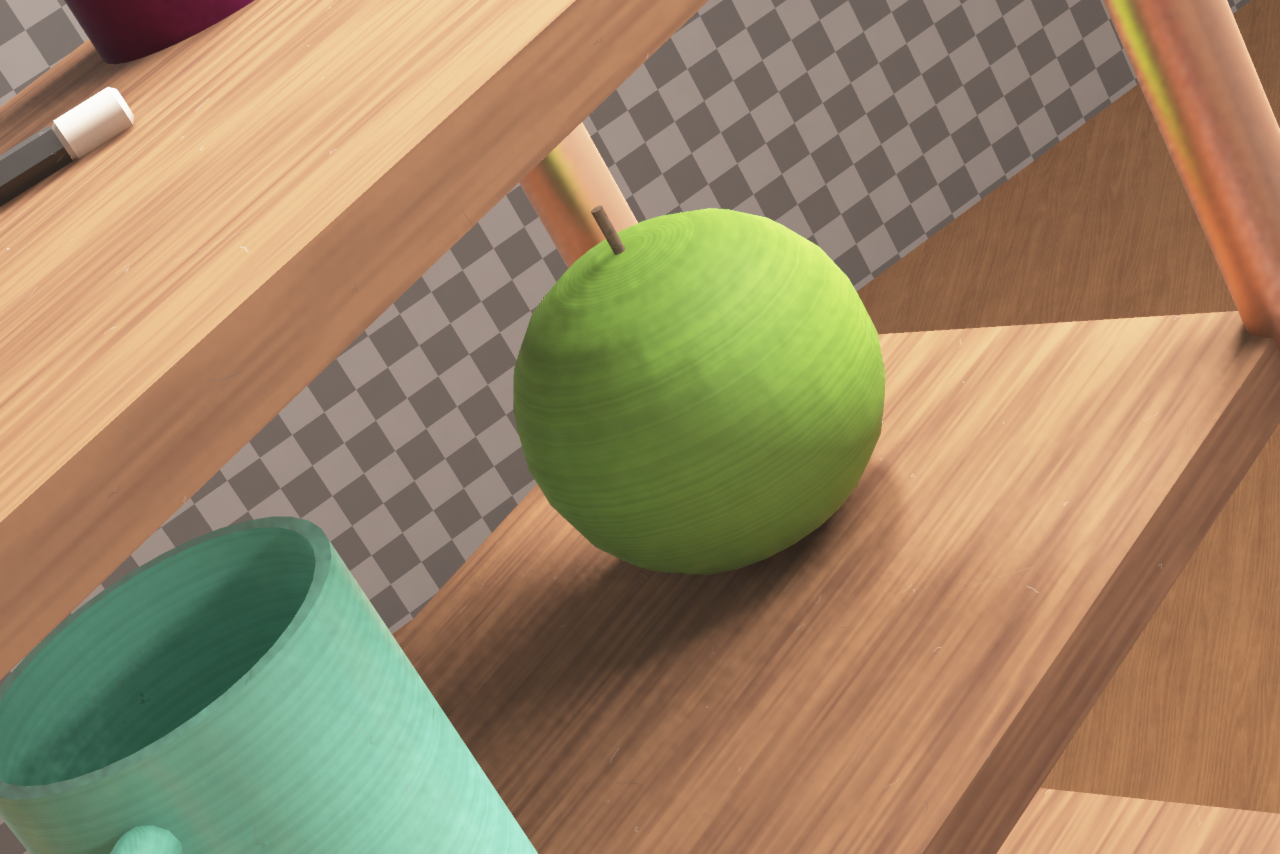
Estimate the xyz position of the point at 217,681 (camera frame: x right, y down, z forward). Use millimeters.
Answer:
(-78, 47, 438)

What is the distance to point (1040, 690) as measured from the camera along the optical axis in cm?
41.1

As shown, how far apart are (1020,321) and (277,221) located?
333.4cm

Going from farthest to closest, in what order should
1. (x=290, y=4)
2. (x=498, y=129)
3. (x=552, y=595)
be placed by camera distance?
(x=552, y=595) > (x=290, y=4) > (x=498, y=129)

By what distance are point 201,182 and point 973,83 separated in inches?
145.45

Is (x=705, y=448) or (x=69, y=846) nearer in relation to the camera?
(x=69, y=846)

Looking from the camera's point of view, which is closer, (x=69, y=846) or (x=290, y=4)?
(x=69, y=846)

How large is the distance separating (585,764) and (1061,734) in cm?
9.6

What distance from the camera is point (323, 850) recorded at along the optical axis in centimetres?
38.1

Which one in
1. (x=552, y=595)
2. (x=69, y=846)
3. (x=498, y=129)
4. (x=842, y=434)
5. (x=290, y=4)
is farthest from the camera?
(x=552, y=595)

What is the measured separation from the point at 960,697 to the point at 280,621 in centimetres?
12.4

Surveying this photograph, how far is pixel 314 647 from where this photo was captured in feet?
1.245

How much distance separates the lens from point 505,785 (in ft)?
1.530

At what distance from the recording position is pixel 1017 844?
615mm

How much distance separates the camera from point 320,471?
3.620 meters

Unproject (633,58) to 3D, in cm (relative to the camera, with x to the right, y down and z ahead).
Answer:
(-0.1, -5.4, 34.6)

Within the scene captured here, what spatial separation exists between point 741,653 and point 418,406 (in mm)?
3220

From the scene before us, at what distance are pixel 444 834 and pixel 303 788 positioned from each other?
0.031 metres

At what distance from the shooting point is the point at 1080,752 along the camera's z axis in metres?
2.681

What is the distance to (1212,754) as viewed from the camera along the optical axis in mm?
2571

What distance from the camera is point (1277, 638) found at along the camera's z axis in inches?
105.53

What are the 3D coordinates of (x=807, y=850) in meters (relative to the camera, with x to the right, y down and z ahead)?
(0.029, 0.072, 0.403)

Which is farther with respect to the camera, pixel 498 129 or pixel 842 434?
pixel 842 434
